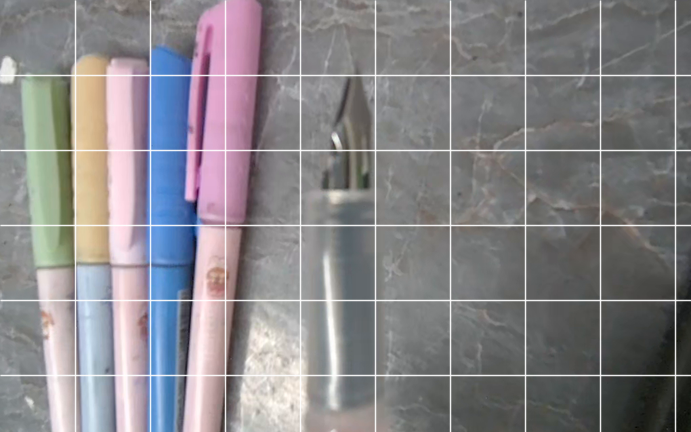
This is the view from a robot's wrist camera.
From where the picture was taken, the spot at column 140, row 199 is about 135 millimeters away.
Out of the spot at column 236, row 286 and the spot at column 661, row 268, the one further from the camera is the spot at column 236, row 286.
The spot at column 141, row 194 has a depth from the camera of 136 millimeters.
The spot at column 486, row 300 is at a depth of 118 millimeters.
